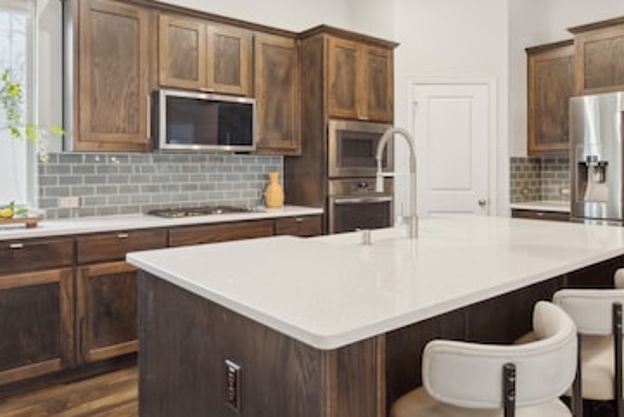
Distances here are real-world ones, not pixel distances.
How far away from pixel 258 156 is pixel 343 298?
11.2 feet

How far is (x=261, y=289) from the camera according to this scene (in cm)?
145

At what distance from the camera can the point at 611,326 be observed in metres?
1.50

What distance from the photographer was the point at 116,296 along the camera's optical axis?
3410 mm

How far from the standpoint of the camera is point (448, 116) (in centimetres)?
470

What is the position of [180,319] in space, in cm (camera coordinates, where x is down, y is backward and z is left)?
(36, -178, 42)

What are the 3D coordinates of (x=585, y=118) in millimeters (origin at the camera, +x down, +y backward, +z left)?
(-729, -3838, -2220)

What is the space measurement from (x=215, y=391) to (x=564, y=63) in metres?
4.30

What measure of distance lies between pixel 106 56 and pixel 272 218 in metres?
1.59

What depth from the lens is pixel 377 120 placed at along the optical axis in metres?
4.55

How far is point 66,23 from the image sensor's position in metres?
3.57

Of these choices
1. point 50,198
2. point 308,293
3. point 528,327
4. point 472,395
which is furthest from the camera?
point 50,198

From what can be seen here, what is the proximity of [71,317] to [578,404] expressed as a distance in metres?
2.84

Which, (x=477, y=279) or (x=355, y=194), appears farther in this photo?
(x=355, y=194)

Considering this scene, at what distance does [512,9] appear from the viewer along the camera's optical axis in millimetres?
4520

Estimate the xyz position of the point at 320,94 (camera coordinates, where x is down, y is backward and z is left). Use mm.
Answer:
(-968, -4249, -89)

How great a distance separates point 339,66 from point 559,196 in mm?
2622

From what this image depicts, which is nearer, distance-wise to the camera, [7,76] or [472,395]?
[472,395]

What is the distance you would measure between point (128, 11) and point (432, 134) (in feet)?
9.00

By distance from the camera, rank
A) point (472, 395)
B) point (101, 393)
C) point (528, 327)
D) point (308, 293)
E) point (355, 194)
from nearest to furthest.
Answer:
point (472, 395)
point (308, 293)
point (528, 327)
point (101, 393)
point (355, 194)

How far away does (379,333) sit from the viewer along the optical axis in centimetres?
116

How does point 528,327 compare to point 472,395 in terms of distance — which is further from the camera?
point 528,327

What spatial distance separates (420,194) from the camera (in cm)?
486
